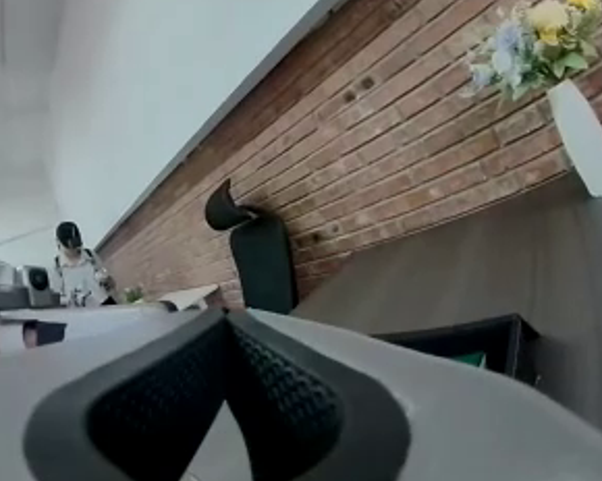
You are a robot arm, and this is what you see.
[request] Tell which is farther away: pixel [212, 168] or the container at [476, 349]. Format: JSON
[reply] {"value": "pixel [212, 168]"}
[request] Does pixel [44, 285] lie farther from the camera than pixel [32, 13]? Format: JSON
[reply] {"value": false}
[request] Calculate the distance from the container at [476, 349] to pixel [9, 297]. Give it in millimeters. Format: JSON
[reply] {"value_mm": 384}
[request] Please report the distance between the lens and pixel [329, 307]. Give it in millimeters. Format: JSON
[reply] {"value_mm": 754}
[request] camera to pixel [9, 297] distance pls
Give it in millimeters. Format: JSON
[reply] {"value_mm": 150}
